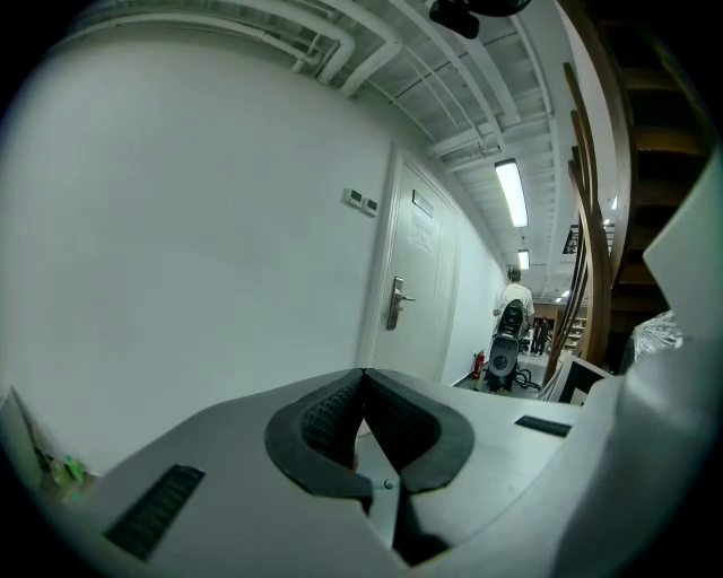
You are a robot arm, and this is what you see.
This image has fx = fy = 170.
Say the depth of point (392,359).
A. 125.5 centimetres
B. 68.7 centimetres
A. 125.5 centimetres
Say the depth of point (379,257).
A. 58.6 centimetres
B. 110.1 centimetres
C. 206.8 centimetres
B. 110.1 centimetres
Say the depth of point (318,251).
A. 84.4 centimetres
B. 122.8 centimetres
A. 84.4 centimetres
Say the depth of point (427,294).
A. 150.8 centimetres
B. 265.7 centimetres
A. 150.8 centimetres
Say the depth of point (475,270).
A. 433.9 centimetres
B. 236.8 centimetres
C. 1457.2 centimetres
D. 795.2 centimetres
B. 236.8 centimetres
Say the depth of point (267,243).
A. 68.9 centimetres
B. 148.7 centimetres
A. 68.9 centimetres
